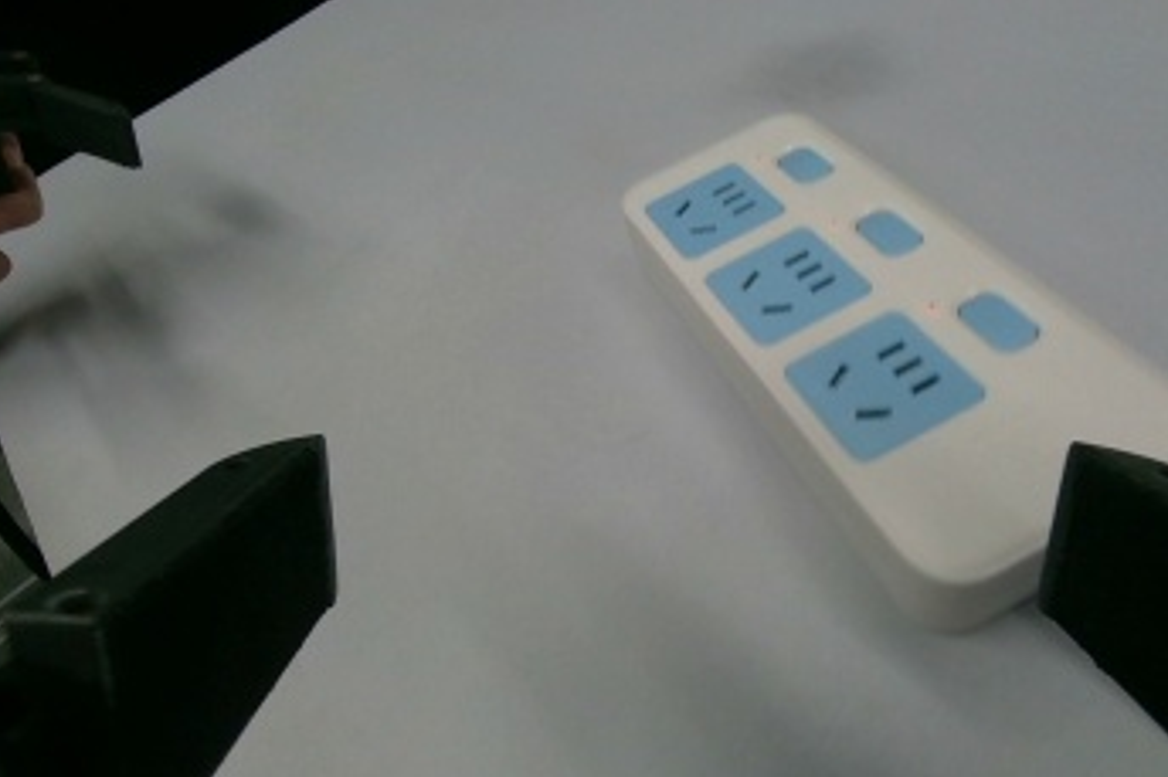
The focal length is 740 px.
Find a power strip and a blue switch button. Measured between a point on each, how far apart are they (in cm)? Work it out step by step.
Power strip: pixel (928, 378), depth ~ 16.7 cm
Blue switch button: pixel (993, 317), depth ~ 17.1 cm
Gap across the image ~ 2.2 cm
Depth gap = 17.1 - 16.7 = 0.4 cm
Straight-line distance = sqrt(gap across the image**2 + depth gap**2) = sqrt(2.2**2 + 0.4**2) = 2.2 cm
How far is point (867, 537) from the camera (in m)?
0.161
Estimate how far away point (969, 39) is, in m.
0.289
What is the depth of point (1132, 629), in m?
0.080
